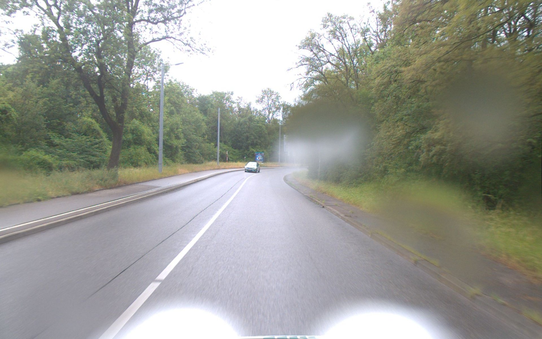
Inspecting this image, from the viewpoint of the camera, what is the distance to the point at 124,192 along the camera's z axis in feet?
69.8

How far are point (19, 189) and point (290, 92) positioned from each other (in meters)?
25.3

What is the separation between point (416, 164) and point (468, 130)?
4.51 metres

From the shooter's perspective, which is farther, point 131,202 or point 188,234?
point 131,202

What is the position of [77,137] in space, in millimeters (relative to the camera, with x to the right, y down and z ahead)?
(-14804, -2068, 34145)

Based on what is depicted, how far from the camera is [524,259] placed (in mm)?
6841

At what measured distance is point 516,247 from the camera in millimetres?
7600

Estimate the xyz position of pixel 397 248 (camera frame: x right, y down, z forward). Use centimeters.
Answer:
(232, 147, 861)

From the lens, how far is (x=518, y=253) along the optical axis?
698 cm

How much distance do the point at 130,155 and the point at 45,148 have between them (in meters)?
9.29

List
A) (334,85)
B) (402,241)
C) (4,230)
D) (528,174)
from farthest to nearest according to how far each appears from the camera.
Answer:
(334,85), (528,174), (4,230), (402,241)

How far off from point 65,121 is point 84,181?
2104 centimetres

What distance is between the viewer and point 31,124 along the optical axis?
33.8m

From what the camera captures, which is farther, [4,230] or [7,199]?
[7,199]

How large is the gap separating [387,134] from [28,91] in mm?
27681

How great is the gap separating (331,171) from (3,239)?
28673 millimetres

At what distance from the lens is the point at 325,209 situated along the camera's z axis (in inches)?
691

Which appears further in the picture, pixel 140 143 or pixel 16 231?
pixel 140 143

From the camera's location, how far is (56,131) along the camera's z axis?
38100 millimetres

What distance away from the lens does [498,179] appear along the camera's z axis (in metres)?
16.1

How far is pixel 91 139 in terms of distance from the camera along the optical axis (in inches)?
1361

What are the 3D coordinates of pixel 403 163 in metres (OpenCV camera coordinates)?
(5.24, -0.10, 18.58)

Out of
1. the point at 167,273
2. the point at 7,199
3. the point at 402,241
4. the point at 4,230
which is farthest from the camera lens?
the point at 7,199
